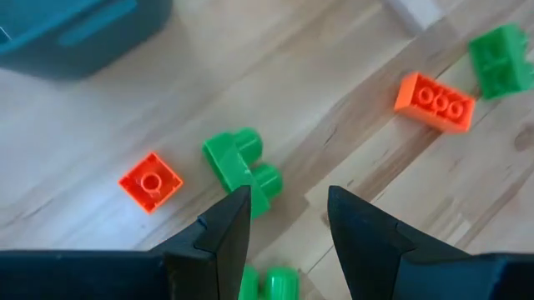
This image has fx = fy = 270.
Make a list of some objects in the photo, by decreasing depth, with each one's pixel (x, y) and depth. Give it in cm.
1. green toy block: [501, 67], 25.2 cm
2. orange toy block: [445, 108], 23.6 cm
3. green toy block: [230, 156], 18.9 cm
4. orange toy block: [151, 182], 18.8 cm
5. blue plastic bin: [62, 39], 14.3 cm

